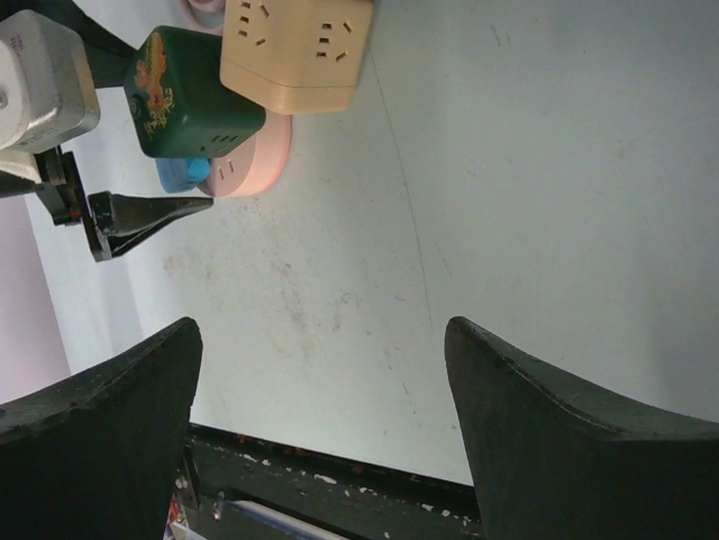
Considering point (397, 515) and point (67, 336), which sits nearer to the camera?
point (397, 515)

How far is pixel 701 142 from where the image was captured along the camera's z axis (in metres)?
0.188

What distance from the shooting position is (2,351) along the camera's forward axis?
70.9 centimetres

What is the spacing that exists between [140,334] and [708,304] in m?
0.510

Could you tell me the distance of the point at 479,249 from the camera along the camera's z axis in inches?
9.91

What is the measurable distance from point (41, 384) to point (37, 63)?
75.0 centimetres

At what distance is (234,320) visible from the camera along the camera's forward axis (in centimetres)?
40.5

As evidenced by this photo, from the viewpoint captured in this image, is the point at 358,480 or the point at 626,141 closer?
the point at 626,141

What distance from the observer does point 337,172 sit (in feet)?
0.983

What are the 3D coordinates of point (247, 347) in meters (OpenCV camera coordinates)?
(-0.094, 0.065, 0.400)

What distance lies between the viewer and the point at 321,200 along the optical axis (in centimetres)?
31.3

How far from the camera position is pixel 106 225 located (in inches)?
9.52

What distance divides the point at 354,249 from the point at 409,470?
5.80 inches

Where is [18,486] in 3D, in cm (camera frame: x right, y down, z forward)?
(-4.5, 2.9, 6.0)

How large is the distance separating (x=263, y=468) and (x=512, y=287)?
0.950 ft

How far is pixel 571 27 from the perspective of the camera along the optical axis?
205 millimetres

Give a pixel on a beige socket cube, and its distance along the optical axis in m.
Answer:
(298, 51), 0.222 m

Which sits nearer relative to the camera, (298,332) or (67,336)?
(298,332)
